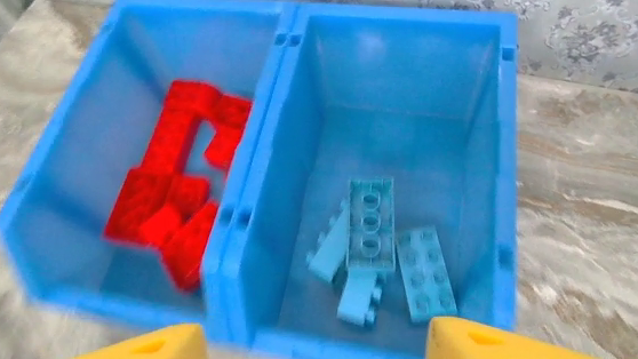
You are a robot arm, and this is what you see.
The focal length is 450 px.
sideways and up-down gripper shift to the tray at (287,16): Left by 2 cm; up by 4 cm
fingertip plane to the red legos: 26 cm
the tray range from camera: 32 cm
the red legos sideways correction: Left by 11 cm
